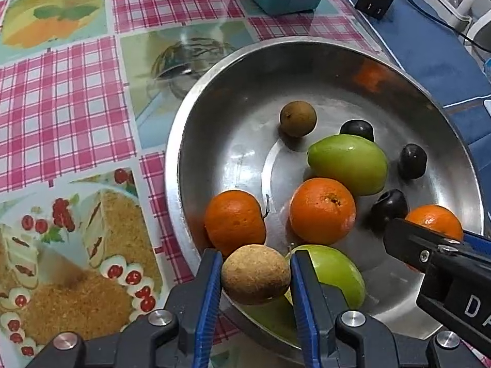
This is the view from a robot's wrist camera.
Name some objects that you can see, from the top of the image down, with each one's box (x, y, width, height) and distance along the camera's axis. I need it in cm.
1. stainless steel bowl: [165, 37, 319, 324]; 20.8 cm
2. green fruit: [308, 134, 80, 62]; 18.5 cm
3. green fruit: [285, 245, 81, 64]; 15.3 cm

